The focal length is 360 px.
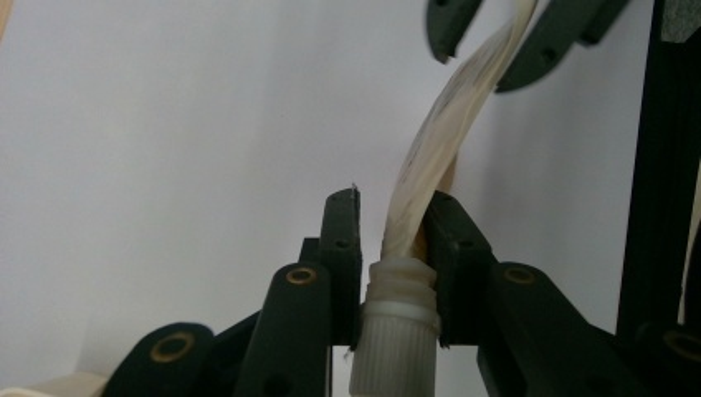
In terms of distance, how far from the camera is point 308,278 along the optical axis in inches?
2.87

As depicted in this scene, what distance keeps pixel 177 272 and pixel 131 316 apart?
0.047 metres

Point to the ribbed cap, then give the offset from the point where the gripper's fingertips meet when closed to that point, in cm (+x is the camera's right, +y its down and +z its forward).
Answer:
(395, 330), offset (0.0, 2.0, -3.9)

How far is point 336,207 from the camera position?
104 millimetres

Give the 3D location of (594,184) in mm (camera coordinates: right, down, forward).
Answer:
(151, -9, 221)

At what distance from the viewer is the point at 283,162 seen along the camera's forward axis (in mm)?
253

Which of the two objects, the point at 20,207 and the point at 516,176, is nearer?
the point at 516,176

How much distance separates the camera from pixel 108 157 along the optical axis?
273mm

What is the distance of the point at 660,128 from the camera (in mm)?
219

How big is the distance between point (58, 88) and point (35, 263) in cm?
13.9

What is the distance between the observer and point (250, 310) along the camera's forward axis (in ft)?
0.799

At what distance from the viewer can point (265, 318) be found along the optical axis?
61 mm

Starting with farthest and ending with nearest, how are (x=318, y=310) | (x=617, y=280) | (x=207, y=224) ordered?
(x=207, y=224) → (x=617, y=280) → (x=318, y=310)

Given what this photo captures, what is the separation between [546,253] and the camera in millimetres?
221

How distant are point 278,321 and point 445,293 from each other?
3.8 centimetres

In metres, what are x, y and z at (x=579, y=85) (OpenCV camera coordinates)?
(0.148, -0.073, 0.230)

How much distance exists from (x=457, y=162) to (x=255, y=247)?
5.83 inches

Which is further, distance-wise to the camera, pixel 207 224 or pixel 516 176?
pixel 207 224
